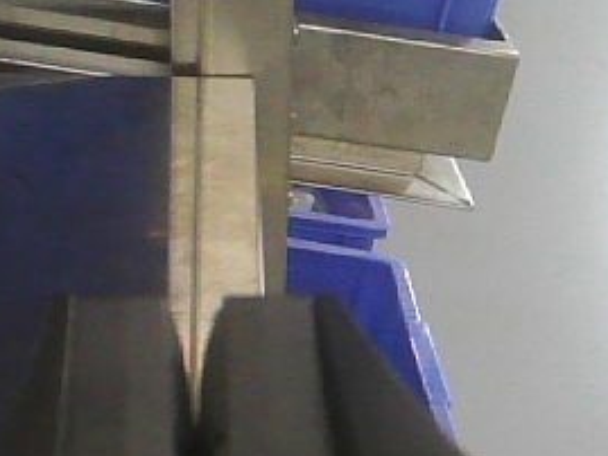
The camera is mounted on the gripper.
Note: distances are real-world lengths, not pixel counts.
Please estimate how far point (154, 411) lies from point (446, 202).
0.589 m.
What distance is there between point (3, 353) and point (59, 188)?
0.116 m.
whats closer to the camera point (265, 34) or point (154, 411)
Point (154, 411).
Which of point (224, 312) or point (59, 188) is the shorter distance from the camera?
Point (224, 312).
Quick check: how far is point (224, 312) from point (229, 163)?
0.368 m.
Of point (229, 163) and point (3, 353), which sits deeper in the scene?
Point (229, 163).
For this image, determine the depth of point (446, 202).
0.677 m.
